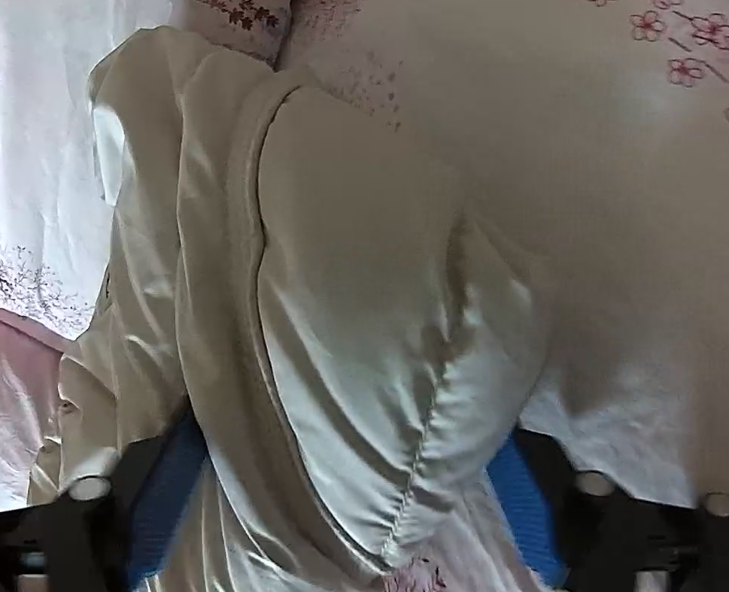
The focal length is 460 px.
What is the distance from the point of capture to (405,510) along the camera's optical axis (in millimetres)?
92

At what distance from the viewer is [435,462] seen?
88 millimetres

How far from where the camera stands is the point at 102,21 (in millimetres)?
195

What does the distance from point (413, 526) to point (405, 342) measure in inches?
1.75

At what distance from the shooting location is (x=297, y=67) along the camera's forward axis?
9.96 inches

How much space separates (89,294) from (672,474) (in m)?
0.376

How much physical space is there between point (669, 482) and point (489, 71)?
0.418 feet

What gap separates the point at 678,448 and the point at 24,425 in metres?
0.545

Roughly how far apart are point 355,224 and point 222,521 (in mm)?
78

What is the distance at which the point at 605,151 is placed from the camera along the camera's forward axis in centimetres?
10.0

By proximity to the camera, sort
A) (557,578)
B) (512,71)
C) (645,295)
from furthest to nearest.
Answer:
(512,71) → (645,295) → (557,578)

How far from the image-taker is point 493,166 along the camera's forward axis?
130 mm

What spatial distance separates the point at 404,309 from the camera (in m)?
0.084

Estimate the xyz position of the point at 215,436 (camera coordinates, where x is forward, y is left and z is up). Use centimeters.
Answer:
(9.7, 3.3, -3.2)

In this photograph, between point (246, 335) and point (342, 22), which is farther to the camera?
point (342, 22)

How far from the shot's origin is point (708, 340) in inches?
3.01

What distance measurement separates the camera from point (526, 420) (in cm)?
11.2

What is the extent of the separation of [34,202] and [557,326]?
325 mm

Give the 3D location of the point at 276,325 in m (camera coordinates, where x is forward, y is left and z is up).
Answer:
(0.089, 0.017, -0.006)

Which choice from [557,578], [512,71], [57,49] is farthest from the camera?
[57,49]

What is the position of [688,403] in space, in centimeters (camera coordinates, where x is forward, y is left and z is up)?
(7.8, -6.9, -2.3)

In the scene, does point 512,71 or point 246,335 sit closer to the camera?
point 246,335
